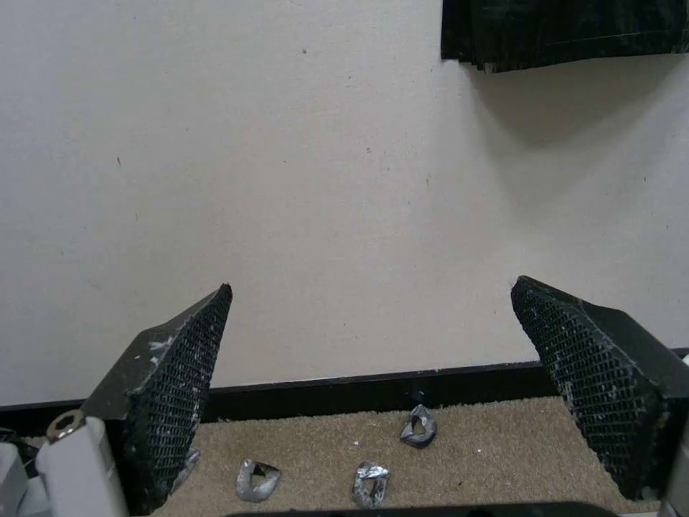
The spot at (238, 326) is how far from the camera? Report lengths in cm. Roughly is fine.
55
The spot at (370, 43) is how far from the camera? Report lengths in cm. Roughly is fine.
41
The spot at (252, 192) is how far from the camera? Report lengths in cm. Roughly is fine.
47
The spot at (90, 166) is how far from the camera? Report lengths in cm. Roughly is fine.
47
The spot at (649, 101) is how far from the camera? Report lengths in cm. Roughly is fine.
42
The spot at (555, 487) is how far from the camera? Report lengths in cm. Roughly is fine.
47
